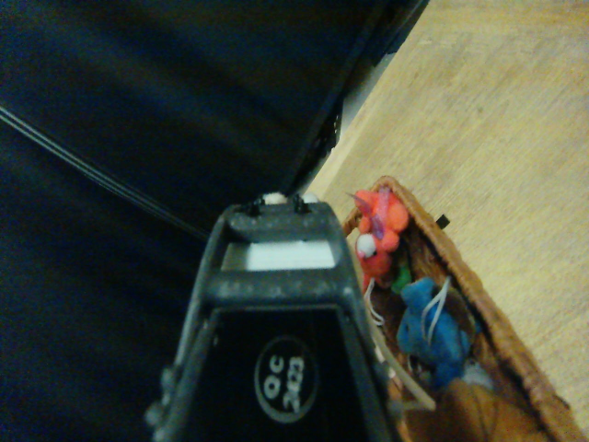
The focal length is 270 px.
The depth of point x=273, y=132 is 531 mm.
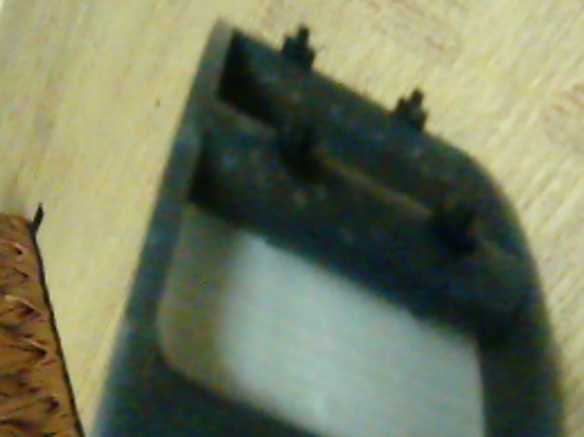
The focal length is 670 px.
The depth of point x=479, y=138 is 140 mm.
